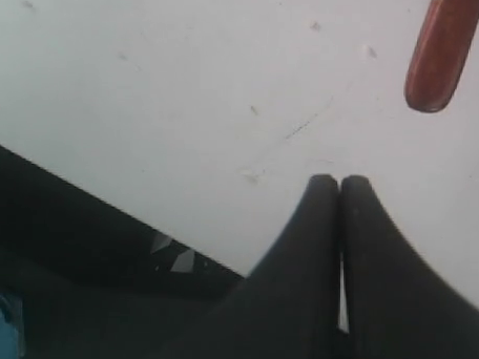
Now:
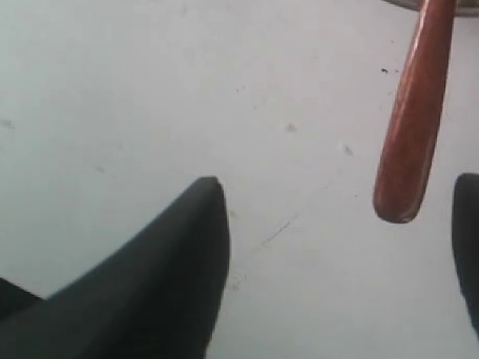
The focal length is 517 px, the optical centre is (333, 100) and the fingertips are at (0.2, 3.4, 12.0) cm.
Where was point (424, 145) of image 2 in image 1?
[462, 34]
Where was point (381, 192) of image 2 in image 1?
[414, 79]
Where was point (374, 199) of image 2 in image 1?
[406, 88]
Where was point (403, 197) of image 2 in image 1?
[436, 86]
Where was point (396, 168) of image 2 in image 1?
[432, 55]
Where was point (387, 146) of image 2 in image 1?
[424, 33]
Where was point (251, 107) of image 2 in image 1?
[275, 3]
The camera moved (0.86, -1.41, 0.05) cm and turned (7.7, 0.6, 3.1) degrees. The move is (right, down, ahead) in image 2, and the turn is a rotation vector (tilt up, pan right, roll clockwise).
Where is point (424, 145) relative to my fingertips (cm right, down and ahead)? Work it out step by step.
Match in image 1: (462, 34)
Lens distortion: small
With the camera's turn undone = (462, 34) rotated by (-7.7, -0.6, -3.1) degrees = (453, 97)
Shift in y = 97 - 145 = -48 px
Pixels from centre = 97 - 100 = -3 px
Depth = (focal length × move down - pixels from centre × move ahead) / shift = (517 × (-1.41) - (-3) × 0.05) / (-48) = (-728.97 - (-0.15)) / (-48) = -728.82 / (-48) = 15.2 cm
Right of the camera = (x - centre x) × depth / focal length = (424 - 333) × 15.2 / 517 = 2.7 cm
Down from the camera = (y - centre y) × depth / focal length = (145 - 100) × 15.2 / 517 = 1.3 cm
From the fingertips = (right, down, depth) - fingertips = (2.7, 1.3, 15.2) - (0.2, 3.4, 12.0) = (2.5, -2.1, 3.2) cm
Is that point where the fingertips would close? no
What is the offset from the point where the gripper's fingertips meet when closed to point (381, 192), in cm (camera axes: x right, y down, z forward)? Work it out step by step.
Match in image 1: (414, 79)
Lens distortion: small
With the camera's turn undone = (414, 79) rotated by (-7.7, -0.6, -3.1) degrees = (409, 144)
Shift in y = 144 - 192 = -48 px
Pixels from centre = 144 - 100 = 44 px
Depth = (focal length × move down - pixels from centre × move ahead) / shift = (517 × (-1.41) - 44 × 0.05) / (-48) = (-728.97 - 2.2) / (-48) = -731.17 / (-48) = 15.2 cm
Right of the camera = (x - centre x) × depth / focal length = (381 - 333) × 15.2 / 517 = 1.4 cm
Down from the camera = (y - centre y) × depth / focal length = (192 - 100) × 15.2 / 517 = 2.7 cm
From the fingertips = (right, down, depth) - fingertips = (1.4, 2.7, 15.2) - (0.2, 3.4, 12.0) = (1.2, -0.7, 3.2) cm
Is that point where the fingertips would close? no
